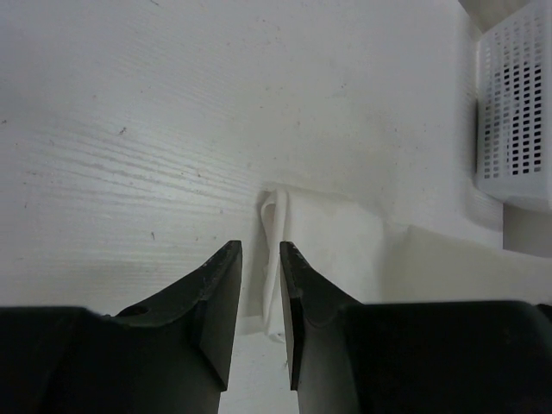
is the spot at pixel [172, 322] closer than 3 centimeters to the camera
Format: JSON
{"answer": false}
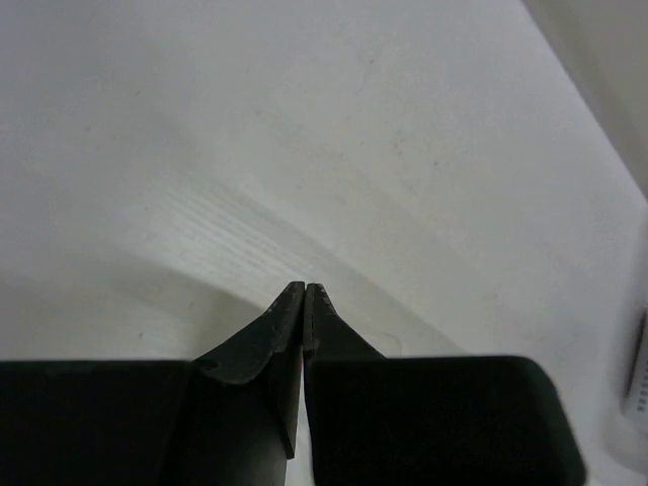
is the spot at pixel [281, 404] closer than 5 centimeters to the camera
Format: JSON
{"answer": false}
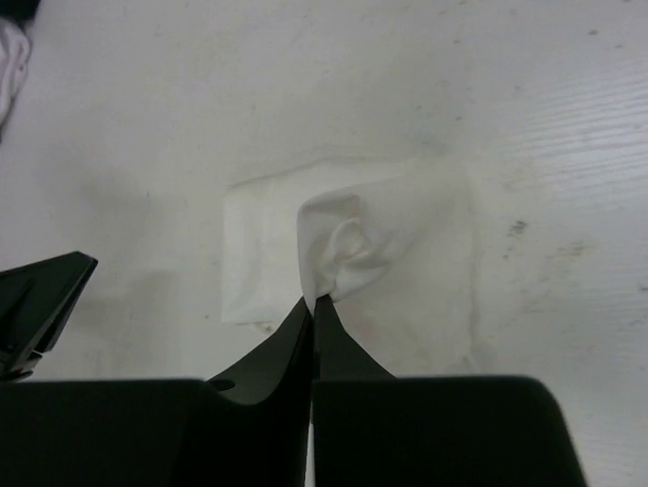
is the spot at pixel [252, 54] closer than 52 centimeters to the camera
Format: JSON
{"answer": true}
